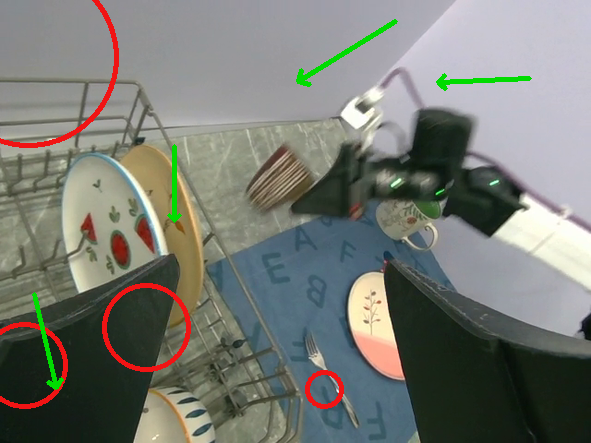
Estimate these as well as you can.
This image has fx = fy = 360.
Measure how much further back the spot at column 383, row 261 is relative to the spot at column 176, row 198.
45.7 centimetres.

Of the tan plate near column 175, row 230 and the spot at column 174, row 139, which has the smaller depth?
The tan plate near column 175, row 230.

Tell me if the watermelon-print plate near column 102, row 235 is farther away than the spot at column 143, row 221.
Yes.

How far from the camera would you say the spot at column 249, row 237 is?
64.2 centimetres.

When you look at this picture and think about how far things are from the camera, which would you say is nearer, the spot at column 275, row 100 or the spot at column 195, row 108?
The spot at column 195, row 108.

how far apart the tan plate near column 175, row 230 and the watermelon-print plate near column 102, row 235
10.5 centimetres.

